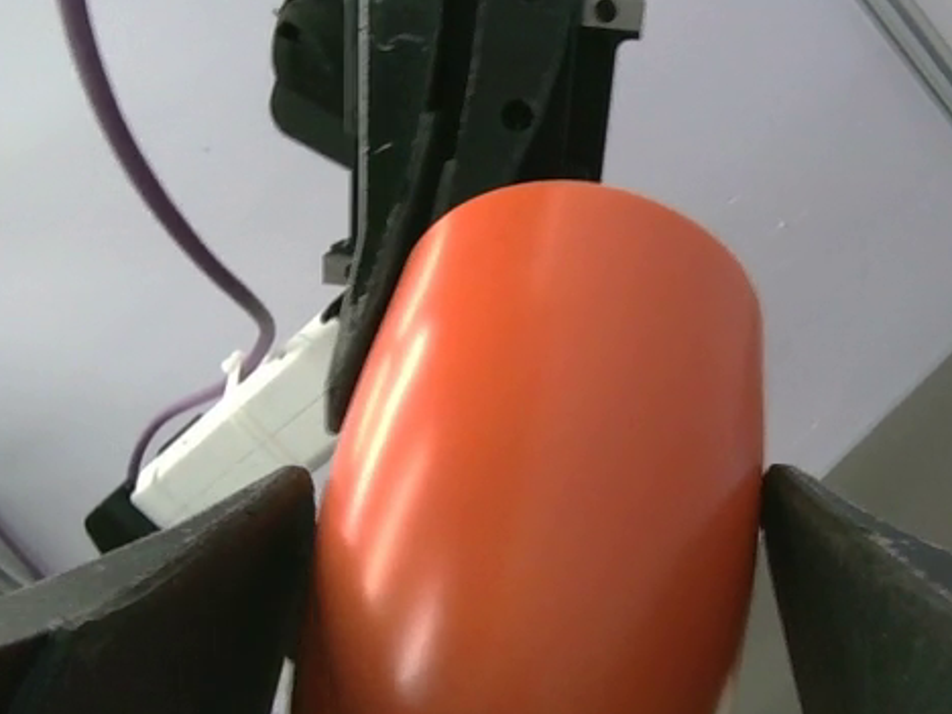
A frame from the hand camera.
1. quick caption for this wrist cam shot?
A shiny orange cup-like object sits between two dark gripper fingers, with black and white robot hardware behind it.
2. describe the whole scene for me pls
A glossy orange, rounded cylinder that looks like a cup fills the middle of the view, with a dark gripper finger on either side. Behind it are black mechanical parts and a white piece with a purple cable attached. The background is mostly a plain pale surface, with a darker grey area at the lower right.
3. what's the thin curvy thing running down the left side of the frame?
a purple cable
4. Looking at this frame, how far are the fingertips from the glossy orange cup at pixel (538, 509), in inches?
Close to 1.6 inches.
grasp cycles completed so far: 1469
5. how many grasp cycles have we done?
We've done 1469 grasp cycles so far.
